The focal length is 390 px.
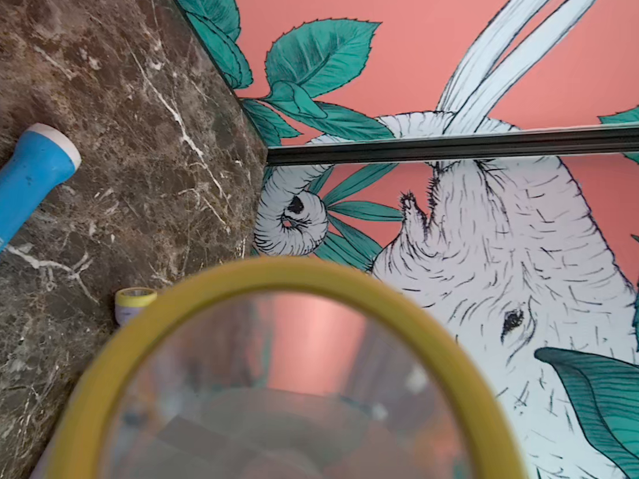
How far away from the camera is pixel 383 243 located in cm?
81.3

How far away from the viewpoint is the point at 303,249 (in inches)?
33.41

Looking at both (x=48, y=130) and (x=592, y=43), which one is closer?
(x=48, y=130)

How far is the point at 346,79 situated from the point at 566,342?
1.808 feet

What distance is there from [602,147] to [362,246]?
463 millimetres

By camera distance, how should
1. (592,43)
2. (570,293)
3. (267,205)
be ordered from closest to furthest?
(592,43) → (570,293) → (267,205)

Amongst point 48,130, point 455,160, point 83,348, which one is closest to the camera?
point 48,130

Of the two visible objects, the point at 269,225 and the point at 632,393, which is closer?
the point at 632,393

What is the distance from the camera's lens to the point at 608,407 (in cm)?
64.2

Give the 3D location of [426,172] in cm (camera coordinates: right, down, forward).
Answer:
(21.8, -13.2, 84.6)

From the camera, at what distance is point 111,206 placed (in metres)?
0.41

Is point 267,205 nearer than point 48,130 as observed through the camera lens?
No

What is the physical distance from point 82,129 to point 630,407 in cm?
82.0

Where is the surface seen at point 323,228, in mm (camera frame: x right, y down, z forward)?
(3, -24, 857)

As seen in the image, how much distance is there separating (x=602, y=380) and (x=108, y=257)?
0.73m

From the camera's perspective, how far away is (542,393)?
665 mm

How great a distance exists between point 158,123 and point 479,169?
24.69 inches

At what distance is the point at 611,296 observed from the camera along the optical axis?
0.69 m

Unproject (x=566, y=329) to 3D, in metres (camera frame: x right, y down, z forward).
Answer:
(0.398, 0.137, 0.689)

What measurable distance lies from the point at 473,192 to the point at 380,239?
0.657 ft

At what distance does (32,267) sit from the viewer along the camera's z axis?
0.33m

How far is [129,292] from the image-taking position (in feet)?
1.40

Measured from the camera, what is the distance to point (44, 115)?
332 millimetres
